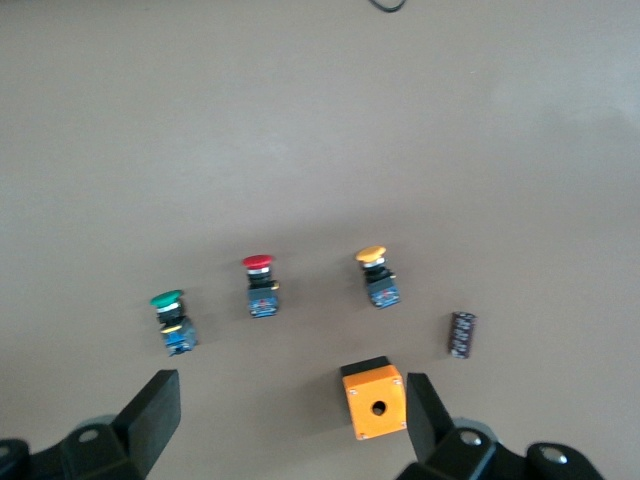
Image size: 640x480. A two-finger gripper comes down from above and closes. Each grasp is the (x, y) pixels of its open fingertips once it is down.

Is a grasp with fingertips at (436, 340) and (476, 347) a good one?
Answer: Yes

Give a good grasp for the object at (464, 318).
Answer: [[449, 359], [463, 304]]

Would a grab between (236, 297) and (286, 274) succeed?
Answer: Yes

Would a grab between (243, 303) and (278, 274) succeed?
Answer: Yes

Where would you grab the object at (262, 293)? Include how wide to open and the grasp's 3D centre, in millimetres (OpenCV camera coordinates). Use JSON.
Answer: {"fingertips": [[241, 286], [284, 281]], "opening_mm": 58, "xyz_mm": [-80, 57, 522]}

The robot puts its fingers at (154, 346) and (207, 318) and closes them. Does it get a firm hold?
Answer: Yes

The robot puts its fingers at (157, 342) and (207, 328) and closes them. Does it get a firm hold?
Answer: Yes

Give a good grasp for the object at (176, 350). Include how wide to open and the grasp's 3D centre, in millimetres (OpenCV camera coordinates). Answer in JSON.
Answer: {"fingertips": [[157, 325], [196, 314]], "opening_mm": 53, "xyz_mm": [-195, 105, 515]}

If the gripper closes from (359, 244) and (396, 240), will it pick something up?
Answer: No

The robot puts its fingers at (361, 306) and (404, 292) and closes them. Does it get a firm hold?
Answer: Yes

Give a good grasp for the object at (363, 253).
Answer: [[356, 282], [397, 268]]

